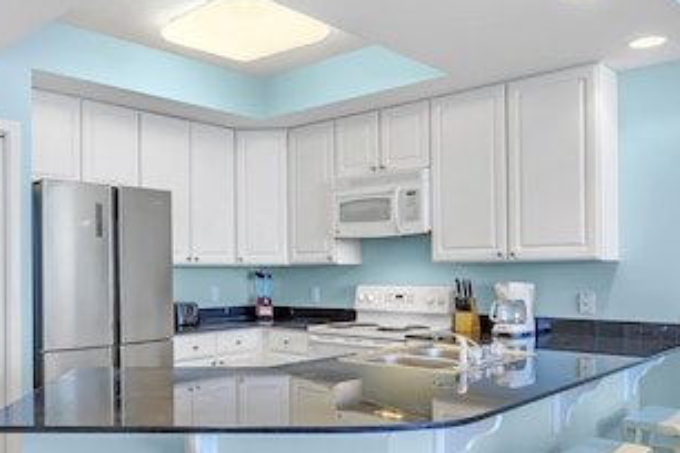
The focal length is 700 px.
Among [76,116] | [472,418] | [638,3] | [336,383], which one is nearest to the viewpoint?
[472,418]

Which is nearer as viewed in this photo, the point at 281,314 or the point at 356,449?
the point at 356,449

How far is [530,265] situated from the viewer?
4288 millimetres

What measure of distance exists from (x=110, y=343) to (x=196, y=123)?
1.74 metres

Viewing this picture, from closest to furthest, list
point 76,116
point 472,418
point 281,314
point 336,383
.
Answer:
point 472,418
point 336,383
point 76,116
point 281,314

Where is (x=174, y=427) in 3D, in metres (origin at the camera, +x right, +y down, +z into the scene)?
(-0.39, 0.47, 1.56)

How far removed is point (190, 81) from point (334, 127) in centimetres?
106

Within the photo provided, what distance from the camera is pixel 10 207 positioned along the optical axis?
3.24 metres

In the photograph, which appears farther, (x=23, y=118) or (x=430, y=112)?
(x=430, y=112)

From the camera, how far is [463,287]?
438 centimetres

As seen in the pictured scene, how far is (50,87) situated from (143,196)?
78cm

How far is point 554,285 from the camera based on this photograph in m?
4.20

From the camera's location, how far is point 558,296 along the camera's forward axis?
165 inches

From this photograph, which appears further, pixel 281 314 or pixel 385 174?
pixel 281 314

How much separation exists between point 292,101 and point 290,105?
1.2 inches

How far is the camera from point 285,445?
1879 millimetres

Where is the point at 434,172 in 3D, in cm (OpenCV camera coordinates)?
(53, -31, 433)

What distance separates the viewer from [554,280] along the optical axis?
4203 millimetres

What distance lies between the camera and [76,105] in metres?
3.92

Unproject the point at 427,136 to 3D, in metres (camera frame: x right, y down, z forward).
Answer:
(0.49, -0.53, 4.37)

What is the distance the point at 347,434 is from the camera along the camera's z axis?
172 cm

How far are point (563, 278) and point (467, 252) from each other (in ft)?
1.75

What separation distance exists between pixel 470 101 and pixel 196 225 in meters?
1.86
